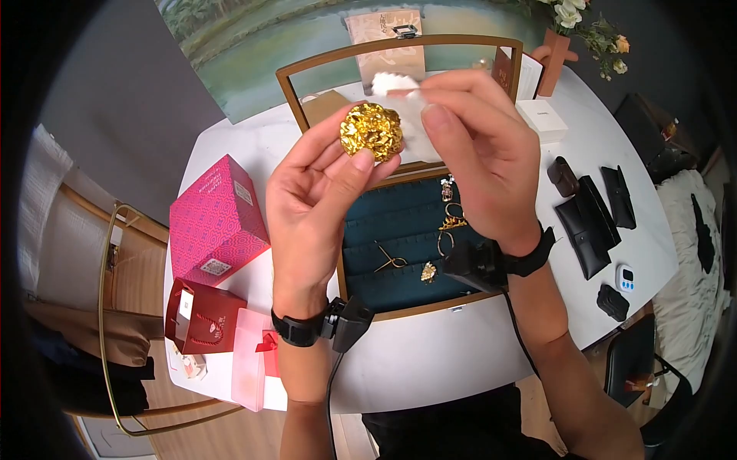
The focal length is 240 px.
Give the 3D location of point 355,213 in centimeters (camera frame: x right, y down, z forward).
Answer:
(-4.5, -4.3, 42.8)

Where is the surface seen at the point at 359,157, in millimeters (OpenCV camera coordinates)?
(-13, -52, 148)

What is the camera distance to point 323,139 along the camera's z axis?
0.15 meters

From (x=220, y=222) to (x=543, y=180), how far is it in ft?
2.19

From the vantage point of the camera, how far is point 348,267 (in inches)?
15.57

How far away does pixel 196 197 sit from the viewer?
1.309 feet

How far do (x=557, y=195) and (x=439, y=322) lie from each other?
0.37 m

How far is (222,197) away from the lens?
0.38 meters

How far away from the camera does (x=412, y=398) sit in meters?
0.33

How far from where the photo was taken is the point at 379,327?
379 mm

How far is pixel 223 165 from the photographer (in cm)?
41.3

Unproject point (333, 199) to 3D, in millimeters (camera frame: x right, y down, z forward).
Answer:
(-29, -24, 144)

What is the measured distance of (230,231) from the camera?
1.148 feet

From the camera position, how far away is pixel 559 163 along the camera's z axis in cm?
37.6
